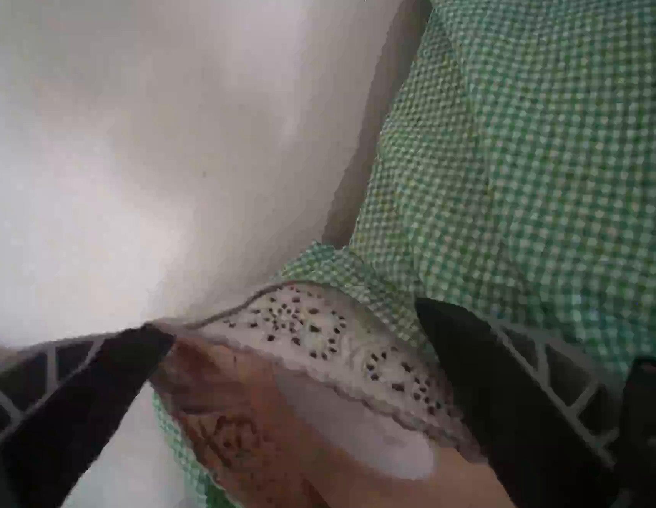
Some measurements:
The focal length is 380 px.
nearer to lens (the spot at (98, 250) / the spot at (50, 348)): the spot at (50, 348)
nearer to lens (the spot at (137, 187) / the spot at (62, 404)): the spot at (62, 404)
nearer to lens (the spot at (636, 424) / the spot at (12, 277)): the spot at (636, 424)
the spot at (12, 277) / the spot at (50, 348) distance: 17.5 cm
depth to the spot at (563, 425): 6.5 cm
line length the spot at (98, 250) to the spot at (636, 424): 25.7 cm
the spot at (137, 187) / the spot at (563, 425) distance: 24.1 cm
